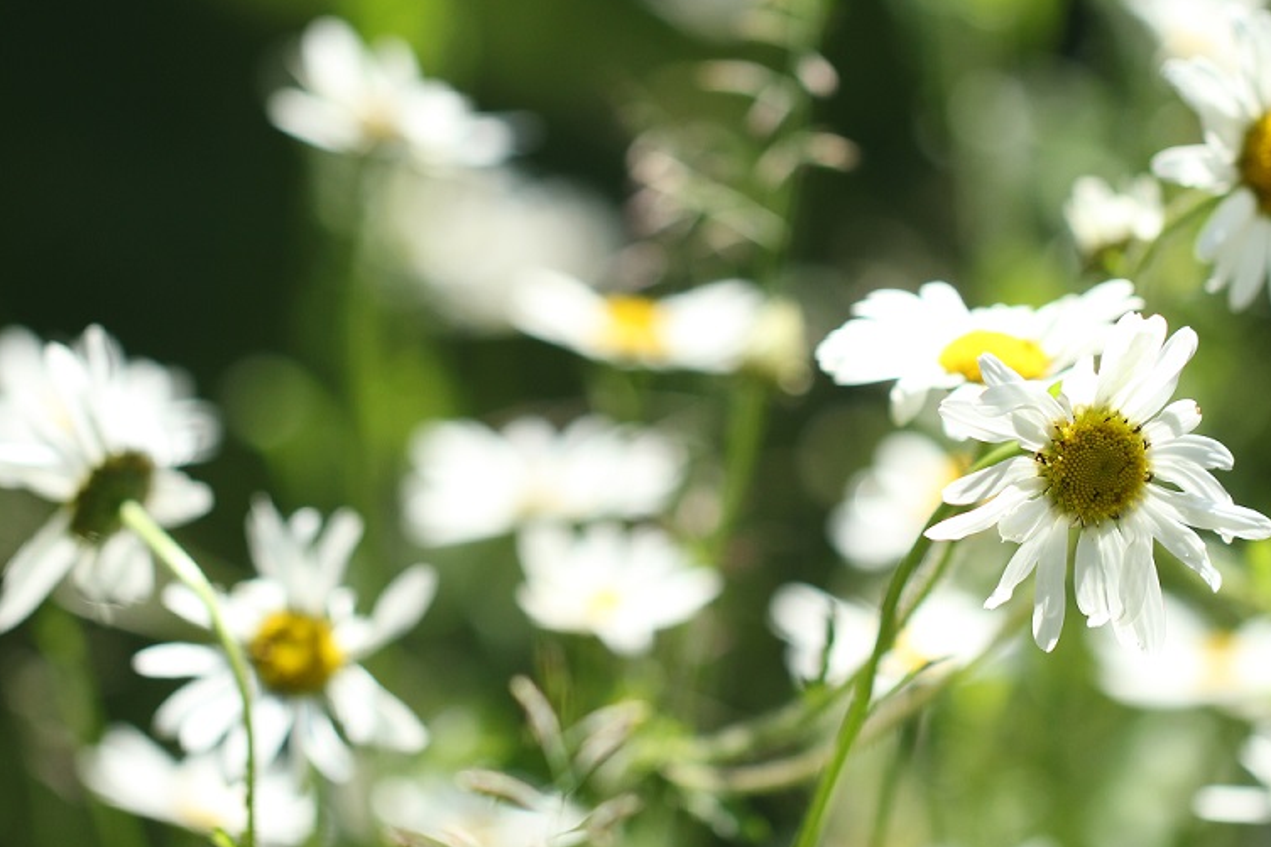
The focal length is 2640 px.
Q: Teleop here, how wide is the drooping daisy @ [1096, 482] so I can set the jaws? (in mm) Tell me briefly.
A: About 37 mm across.
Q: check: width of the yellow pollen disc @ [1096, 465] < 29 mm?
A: yes
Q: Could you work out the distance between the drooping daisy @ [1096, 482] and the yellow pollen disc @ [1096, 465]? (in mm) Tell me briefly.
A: Straight line: 2 mm.
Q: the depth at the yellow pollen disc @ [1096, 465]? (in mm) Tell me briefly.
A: Estimated at 334 mm.
